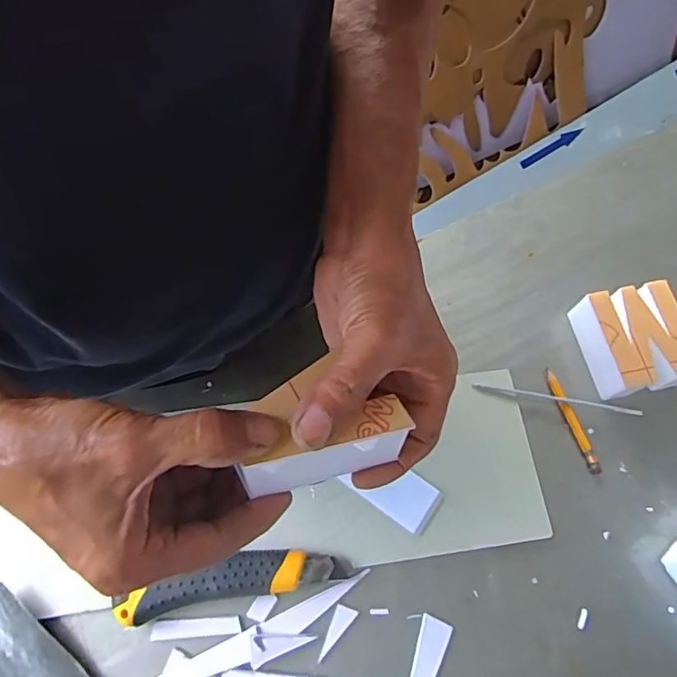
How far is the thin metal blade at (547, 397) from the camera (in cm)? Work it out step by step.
Edge pixels: (473, 386), (643, 413)
Real size across the line of sight ≈ 14.4 cm
Size in pixels = √((643 − 473)² + (413 − 386)²) = 172 px
Focal length ≈ 530 px
Distance from the camera = focal length × real size ÷ size in pixels = 530 × 14.4 ÷ 172 = 44.4 cm
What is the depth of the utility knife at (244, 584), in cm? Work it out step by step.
Edge pixels: (112, 612), (348, 560)
Real size across the line of sight ≈ 17.6 cm
Size in pixels = √((348 − 112)² + (612 − 560)²) = 242 px
Distance from the camera = focal length × real size ÷ size in pixels = 530 × 17.6 ÷ 242 = 38.5 cm
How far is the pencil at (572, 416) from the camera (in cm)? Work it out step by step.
Edge pixels: (546, 369), (599, 473)
Real size across the line of sight ≈ 9.8 cm
Size in pixels = √((599 − 546)² + (473 − 369)²) = 117 px
Distance from the camera = focal length × real size ÷ size in pixels = 530 × 9.8 ÷ 117 = 44.4 cm
